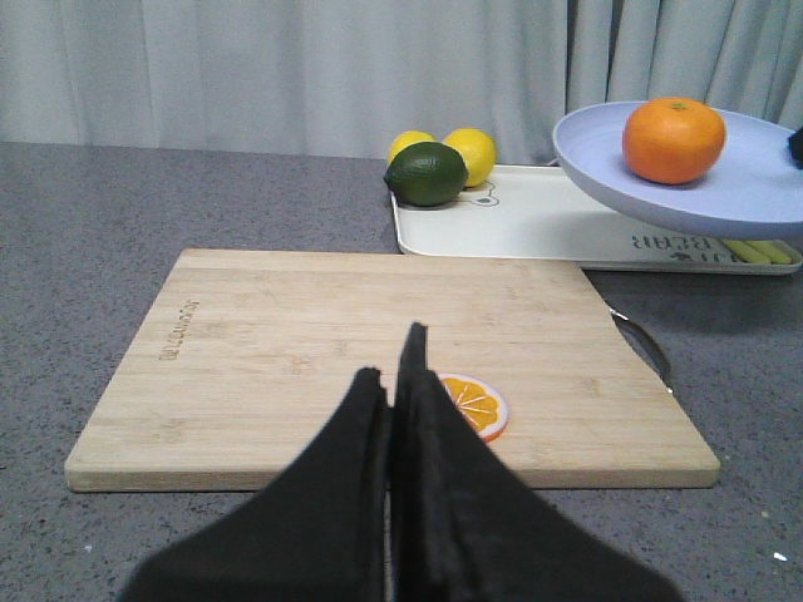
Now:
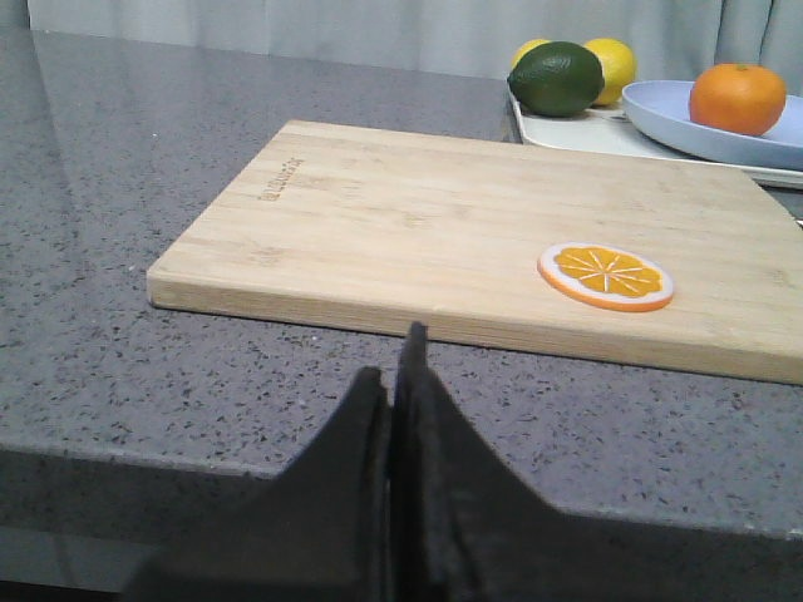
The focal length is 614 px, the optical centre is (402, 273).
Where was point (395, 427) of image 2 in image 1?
on the gripper
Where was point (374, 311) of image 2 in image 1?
[266, 475]
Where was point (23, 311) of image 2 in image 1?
out of view
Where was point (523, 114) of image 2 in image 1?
[401, 208]
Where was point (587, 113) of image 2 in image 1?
[458, 198]
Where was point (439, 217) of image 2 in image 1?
[322, 357]
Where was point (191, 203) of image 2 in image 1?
[96, 360]
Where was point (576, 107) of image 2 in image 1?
[446, 198]
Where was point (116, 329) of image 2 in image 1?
[42, 522]
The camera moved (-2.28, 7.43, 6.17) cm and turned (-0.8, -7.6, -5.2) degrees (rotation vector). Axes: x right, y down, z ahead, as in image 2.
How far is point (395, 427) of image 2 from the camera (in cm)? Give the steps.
Same point in image 1: it moves with the camera, so can't triangulate
Depth by eye: about 11.4 cm
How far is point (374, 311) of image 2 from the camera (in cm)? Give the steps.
Same point in image 1: (266, 475)
Lens distortion: small
Corrected for the turn = (266, 475) rotated by (0.8, 7.6, 5.2) degrees = (333, 452)
Parallax in y = 452 - 311 = 141 px
Pixels from centre = 452 - 273 = 179 px
Depth = (focal length * move down - pixels from centre * move ahead) / parallax = (614 * 7.43 - 179 * 6.17) / 141 = (4562.02 - 1104.43) / 141 = 3457.59 / 141 = 24.5 cm
